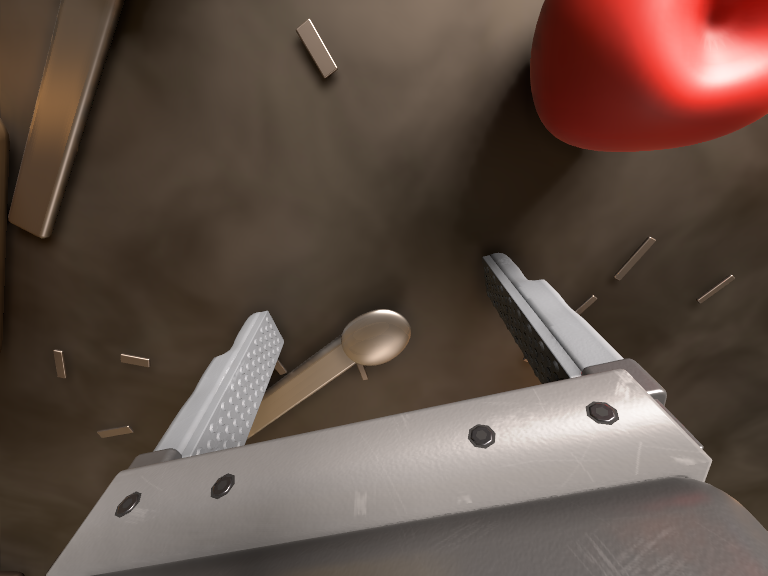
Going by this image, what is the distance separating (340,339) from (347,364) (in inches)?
0.61

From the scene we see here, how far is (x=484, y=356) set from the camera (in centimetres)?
17.4

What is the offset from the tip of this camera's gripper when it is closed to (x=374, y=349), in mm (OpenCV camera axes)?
(-1, 22, -2)

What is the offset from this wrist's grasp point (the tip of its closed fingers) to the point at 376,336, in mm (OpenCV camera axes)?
(0, 16, -6)

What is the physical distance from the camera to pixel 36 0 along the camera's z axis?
0.330 feet

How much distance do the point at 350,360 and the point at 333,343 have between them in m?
0.013

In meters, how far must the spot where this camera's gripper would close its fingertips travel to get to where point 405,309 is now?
0.015

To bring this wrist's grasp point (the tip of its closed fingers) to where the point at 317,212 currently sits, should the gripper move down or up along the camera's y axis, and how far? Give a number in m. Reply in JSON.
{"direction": "up", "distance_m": 0.038}

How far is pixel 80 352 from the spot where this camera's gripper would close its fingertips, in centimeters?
15.4

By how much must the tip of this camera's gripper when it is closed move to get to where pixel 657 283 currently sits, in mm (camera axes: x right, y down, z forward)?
(133, -9, 1)

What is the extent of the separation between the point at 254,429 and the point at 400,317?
11.4cm

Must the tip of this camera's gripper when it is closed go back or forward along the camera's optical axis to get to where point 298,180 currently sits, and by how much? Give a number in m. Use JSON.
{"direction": "back", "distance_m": 0.026}

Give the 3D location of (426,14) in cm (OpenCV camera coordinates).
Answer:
(1.4, -8.8, 10.5)

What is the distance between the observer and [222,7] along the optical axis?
0.103 meters

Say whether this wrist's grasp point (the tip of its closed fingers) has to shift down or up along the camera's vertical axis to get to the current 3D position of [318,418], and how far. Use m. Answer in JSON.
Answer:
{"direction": "down", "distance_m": 0.071}

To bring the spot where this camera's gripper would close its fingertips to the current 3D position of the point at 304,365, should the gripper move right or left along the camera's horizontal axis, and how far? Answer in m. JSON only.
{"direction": "left", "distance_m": 0.038}

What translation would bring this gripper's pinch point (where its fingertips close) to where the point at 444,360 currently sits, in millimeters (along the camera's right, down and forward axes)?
(36, 32, 20)

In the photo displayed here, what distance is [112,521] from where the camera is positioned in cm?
6.3

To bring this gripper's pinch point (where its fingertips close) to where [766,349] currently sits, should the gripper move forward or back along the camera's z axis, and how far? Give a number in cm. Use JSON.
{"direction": "forward", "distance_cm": 2.2}

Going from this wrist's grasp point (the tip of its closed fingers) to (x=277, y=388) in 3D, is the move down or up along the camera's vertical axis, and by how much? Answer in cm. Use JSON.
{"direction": "down", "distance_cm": 4.7}
